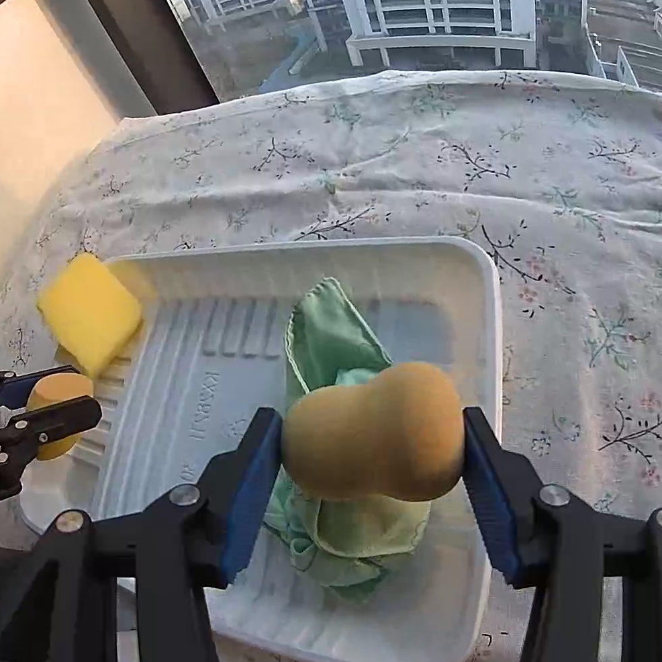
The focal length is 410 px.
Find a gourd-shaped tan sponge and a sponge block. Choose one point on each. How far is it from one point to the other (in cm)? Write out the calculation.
Gourd-shaped tan sponge: at (383, 436), depth ≈ 10.0 cm
Sponge block: at (88, 309), depth ≈ 22.3 cm
Difference in the image plane ≈ 18.8 cm
Depth difference = 22.3 − 10.0 = 12.3 cm
Distance = √(difference in the image plane² + depth difference²) = √(18.8² + 12.3²) = 22.5 cm
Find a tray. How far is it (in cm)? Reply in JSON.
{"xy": [182, 397], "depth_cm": 22.1}
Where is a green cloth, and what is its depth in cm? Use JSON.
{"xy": [346, 545], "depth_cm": 12.0}
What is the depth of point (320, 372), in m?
0.186
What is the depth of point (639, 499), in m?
0.143
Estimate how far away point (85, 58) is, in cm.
45.2
